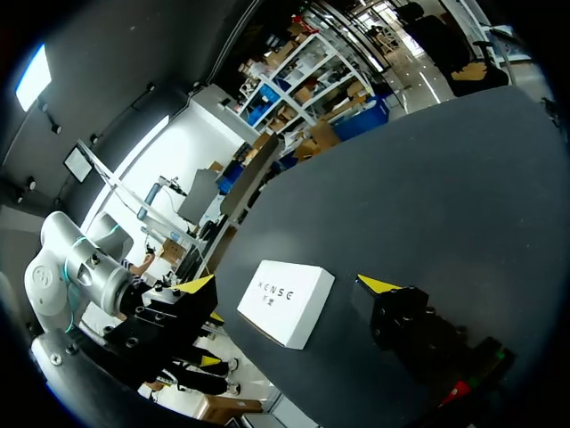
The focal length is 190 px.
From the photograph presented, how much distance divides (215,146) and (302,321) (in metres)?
3.942

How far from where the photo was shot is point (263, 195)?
0.918 metres

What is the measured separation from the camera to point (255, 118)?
3.364m

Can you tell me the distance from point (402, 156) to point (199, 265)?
1.483 metres

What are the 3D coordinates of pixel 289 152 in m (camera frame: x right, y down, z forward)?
(0.028, -1.038, 3.048)

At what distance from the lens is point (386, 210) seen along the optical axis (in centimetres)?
29.9

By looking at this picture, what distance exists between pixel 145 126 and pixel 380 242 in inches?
156.74

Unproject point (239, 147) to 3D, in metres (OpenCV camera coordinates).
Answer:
(-1.043, -1.451, 3.798)

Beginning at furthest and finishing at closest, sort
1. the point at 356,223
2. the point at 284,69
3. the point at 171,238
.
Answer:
1. the point at 284,69
2. the point at 171,238
3. the point at 356,223

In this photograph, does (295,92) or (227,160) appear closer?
(295,92)

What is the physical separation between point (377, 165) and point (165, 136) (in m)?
3.986

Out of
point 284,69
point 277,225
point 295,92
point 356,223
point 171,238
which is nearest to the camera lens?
point 356,223

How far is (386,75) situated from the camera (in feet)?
5.234

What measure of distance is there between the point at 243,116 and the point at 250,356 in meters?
4.101

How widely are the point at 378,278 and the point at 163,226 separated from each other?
1877mm

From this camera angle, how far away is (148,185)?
2.739 metres

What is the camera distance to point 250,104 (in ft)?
10.864

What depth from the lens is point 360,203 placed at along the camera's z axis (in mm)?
363

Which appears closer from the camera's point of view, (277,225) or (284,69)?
(277,225)

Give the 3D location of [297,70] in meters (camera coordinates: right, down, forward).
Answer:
(0.141, -2.087, 2.145)

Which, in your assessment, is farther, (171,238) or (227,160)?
(227,160)

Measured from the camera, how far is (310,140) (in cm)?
215.5

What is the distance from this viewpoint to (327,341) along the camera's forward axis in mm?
224
